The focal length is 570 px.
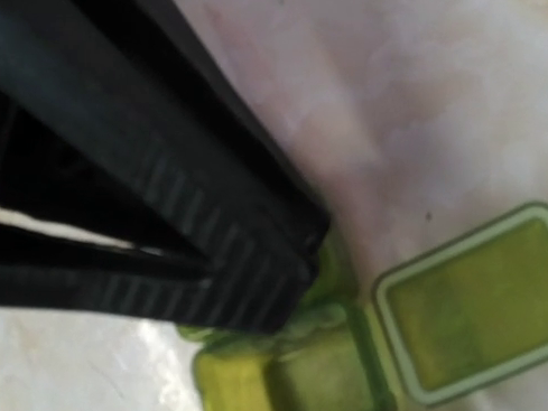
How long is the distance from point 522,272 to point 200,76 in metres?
0.070

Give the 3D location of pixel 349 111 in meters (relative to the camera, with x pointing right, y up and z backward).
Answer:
(0.021, 0.026, -0.156)

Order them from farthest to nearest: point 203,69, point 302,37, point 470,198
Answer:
point 302,37
point 470,198
point 203,69

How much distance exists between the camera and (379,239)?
140 millimetres

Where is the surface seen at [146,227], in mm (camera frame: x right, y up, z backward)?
(-28, -5, -122)

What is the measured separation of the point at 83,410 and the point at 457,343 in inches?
4.41

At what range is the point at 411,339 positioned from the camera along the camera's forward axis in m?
0.107

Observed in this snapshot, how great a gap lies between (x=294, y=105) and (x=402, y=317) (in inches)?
3.07

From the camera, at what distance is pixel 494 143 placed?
0.444ft

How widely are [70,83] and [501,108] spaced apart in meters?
0.106

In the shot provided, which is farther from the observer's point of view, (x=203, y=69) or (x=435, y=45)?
(x=435, y=45)

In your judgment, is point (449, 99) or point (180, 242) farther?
point (449, 99)

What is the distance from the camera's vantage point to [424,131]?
0.145 metres

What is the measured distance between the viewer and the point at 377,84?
155 mm

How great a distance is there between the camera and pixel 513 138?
0.133 meters

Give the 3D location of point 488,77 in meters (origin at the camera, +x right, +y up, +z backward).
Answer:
(0.056, 0.033, -0.142)

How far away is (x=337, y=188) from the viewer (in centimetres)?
14.9

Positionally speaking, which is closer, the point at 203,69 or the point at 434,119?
the point at 203,69

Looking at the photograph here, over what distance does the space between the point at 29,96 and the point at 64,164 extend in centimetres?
5.1

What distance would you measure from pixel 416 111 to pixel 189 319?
0.086 meters

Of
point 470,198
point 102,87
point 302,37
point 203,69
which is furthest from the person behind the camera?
point 302,37

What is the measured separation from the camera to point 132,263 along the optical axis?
95mm

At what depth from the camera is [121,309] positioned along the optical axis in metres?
0.095
